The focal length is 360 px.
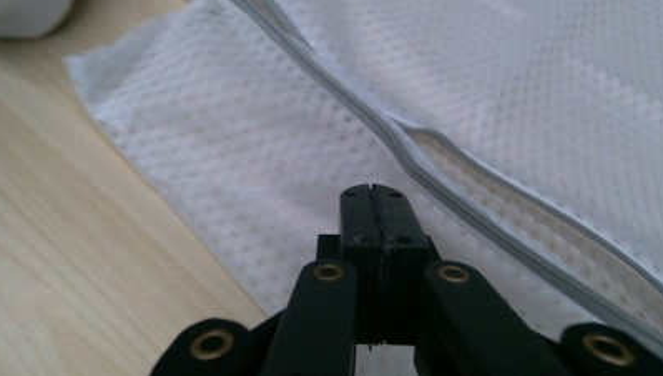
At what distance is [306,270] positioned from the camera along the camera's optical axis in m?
0.071

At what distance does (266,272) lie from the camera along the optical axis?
0.129m

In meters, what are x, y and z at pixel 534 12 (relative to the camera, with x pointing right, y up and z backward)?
(0.115, 0.099, -0.202)

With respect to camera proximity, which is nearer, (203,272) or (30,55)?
(203,272)

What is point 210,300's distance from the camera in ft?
0.409

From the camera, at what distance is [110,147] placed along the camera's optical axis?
0.146 m

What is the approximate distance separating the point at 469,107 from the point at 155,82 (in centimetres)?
14.1

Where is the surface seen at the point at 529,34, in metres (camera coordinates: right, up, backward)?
(0.107, 0.084, -0.194)

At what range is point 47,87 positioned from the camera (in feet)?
0.513

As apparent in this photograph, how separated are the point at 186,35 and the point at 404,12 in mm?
111

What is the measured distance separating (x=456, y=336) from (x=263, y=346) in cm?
3.2

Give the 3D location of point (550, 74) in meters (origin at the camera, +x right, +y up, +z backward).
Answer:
(0.113, 0.059, -0.183)

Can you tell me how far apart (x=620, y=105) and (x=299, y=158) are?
0.530 ft

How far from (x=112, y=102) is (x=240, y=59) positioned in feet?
0.189

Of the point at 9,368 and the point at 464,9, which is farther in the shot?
the point at 464,9

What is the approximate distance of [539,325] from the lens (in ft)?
0.348

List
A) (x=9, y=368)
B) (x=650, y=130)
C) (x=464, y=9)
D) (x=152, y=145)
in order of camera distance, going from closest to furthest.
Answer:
(x=9, y=368)
(x=152, y=145)
(x=650, y=130)
(x=464, y=9)

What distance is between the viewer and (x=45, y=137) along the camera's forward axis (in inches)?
5.75

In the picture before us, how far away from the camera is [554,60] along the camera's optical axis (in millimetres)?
187

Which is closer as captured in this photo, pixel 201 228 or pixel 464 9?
pixel 201 228

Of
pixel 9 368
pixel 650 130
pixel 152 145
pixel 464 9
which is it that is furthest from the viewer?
pixel 464 9

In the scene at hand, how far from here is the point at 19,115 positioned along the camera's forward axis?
150 mm

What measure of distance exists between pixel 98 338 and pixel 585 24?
27.4 centimetres
